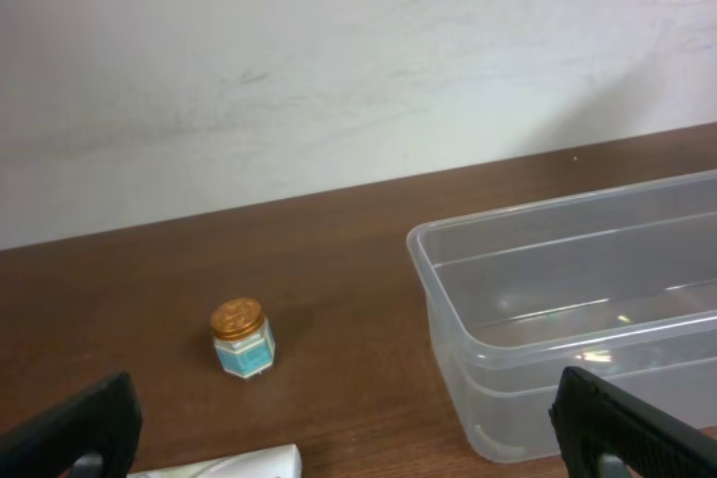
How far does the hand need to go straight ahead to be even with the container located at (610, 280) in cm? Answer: 22.1
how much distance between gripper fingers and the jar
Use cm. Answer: 23.7
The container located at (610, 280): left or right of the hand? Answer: right
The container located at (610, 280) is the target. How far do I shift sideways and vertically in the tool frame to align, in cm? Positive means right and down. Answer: [20.6, 10.7]
